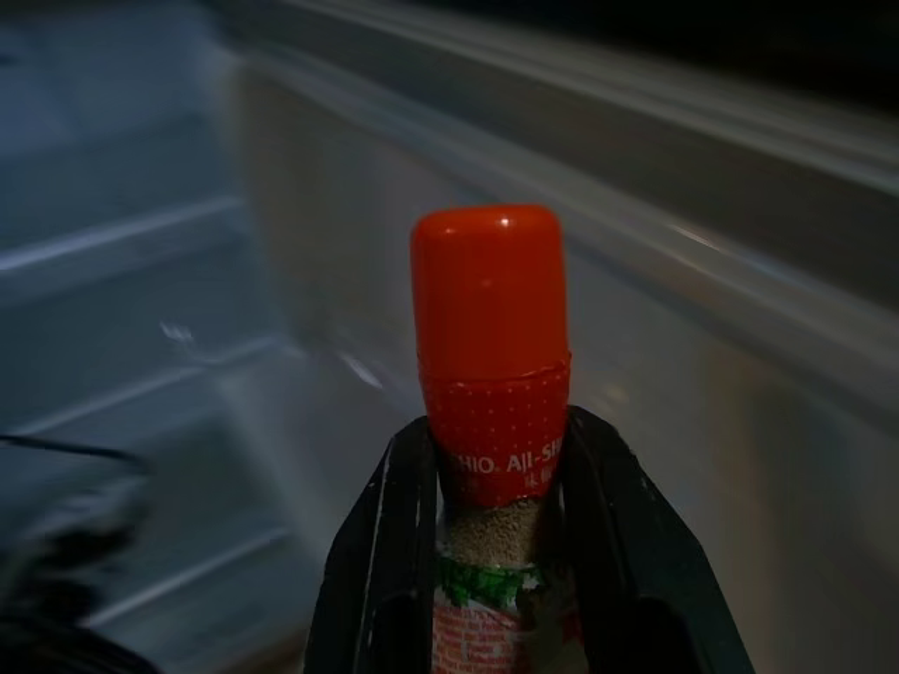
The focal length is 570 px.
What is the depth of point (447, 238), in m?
0.08
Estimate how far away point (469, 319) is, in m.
0.08
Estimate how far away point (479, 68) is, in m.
0.15
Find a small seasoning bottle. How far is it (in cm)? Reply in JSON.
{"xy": [488, 267], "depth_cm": 7.8}
